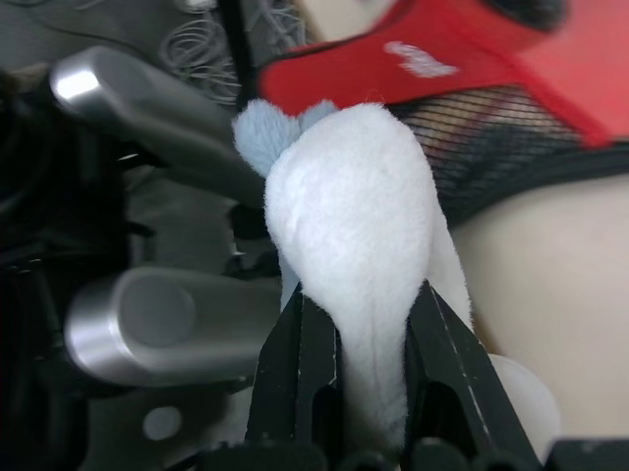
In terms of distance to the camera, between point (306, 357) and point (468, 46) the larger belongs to point (468, 46).
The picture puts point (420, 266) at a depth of 7.2 cm.
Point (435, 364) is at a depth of 6.2 cm.
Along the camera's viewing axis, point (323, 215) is 7.1 cm out.
